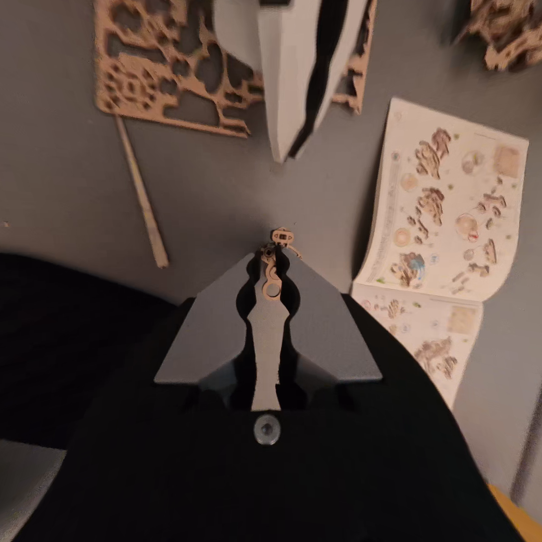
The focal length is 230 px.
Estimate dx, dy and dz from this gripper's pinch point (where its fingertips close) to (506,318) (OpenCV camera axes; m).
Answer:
(0.246, 0.063, 0.083)

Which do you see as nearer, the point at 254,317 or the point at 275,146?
the point at 275,146

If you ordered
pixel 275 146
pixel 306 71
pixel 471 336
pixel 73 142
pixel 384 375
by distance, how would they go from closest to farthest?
1. pixel 384 375
2. pixel 306 71
3. pixel 275 146
4. pixel 73 142
5. pixel 471 336

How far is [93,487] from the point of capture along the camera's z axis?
42mm

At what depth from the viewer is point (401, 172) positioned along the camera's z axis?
186 millimetres

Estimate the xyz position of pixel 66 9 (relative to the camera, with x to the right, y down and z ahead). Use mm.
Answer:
(-128, -163, 142)

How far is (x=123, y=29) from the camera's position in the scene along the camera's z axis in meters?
0.147

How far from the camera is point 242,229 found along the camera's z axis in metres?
0.182

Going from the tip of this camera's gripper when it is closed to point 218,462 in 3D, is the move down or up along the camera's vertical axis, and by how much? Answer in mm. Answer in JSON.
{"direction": "down", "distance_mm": 51}

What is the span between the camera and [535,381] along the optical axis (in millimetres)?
256

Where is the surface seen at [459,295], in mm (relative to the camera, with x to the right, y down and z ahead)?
(180, 23, 217)

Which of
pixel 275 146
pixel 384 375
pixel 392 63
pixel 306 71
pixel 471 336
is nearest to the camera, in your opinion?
pixel 384 375

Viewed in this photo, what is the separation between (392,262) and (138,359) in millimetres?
191

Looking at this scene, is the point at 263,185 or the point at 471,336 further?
the point at 471,336

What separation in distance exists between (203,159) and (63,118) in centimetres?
9.2

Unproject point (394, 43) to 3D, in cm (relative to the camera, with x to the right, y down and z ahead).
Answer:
(9.6, -17.7, 17.6)

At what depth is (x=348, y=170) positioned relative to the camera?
7.37 inches

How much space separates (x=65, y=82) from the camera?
0.148 metres

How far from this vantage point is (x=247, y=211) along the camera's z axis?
0.180m

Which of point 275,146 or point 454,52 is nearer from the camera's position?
point 275,146

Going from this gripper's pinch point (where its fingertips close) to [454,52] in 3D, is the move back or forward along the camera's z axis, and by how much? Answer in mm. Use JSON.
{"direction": "forward", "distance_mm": 31}

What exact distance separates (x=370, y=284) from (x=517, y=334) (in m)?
0.185

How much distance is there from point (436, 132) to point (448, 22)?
0.265ft

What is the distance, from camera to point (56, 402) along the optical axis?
0.526 ft

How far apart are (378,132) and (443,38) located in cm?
8.8

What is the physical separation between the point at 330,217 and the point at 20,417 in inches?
10.60

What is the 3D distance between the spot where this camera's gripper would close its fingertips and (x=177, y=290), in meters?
0.084
